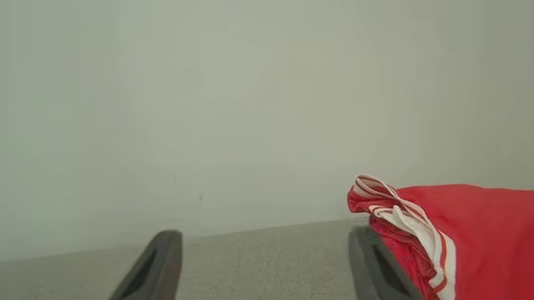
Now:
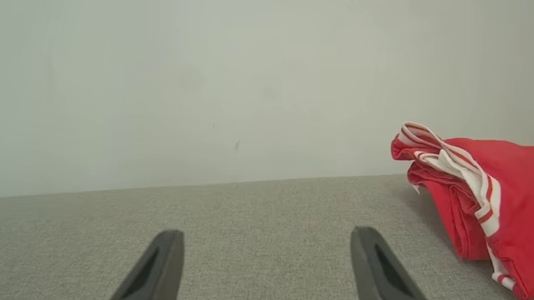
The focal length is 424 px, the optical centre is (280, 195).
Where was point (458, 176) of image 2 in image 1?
[413, 234]
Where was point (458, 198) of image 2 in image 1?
[415, 258]
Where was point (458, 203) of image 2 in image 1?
[415, 263]
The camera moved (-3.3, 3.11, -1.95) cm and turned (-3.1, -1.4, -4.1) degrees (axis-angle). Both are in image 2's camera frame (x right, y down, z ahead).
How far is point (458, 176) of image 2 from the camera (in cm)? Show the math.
Match in image 1: (413, 234)
Lens distortion: small
With the camera's turn undone = (413, 234) rotated by (3.1, 1.4, 4.1) degrees = (422, 221)
Parallax in y = 221 - 176 = 45 px
Pixels from centre = 221 - 195 = 26 px
Depth = (focal length * move down - pixels from centre * move ahead) / parallax = (424 * 3.11 - 26 * (-1.95)) / 45 = (1318.64 - (-50.7)) / 45 = 1369.34 / 45 = 30.4 cm
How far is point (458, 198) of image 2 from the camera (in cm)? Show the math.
Match in image 1: (415, 258)
Lens distortion: small
With the camera's turn undone = (415, 258) rotated by (3.1, 1.4, 4.1) degrees = (421, 245)
Parallax in y = 245 - 198 = 47 px
Pixels from centre = 245 - 195 = 50 px
Depth = (focal length * move down - pixels from centre * move ahead) / parallax = (424 * 3.11 - 50 * (-1.95)) / 47 = (1318.64 - (-97.5)) / 47 = 1416.14 / 47 = 30.1 cm
